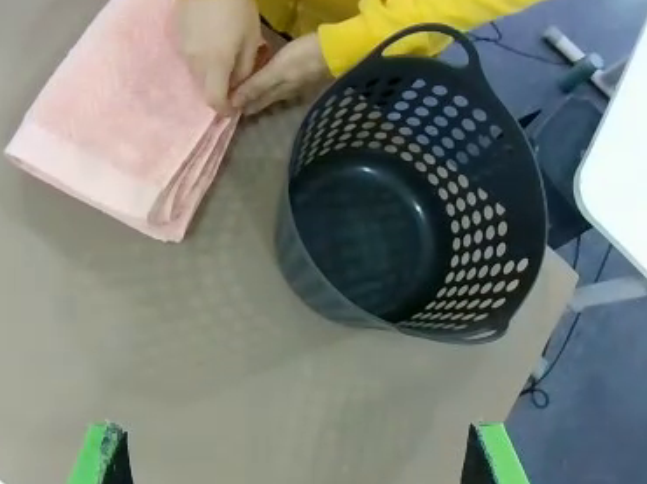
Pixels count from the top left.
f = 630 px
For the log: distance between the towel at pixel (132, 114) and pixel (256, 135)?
About 6.0 inches, straight-line.

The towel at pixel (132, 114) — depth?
It's 24.3 inches away.

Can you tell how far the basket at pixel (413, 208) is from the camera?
I'd say 29.0 inches.

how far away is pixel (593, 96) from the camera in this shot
It's roughly 76.3 inches from the lens.

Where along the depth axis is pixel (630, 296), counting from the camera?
45.5 inches.

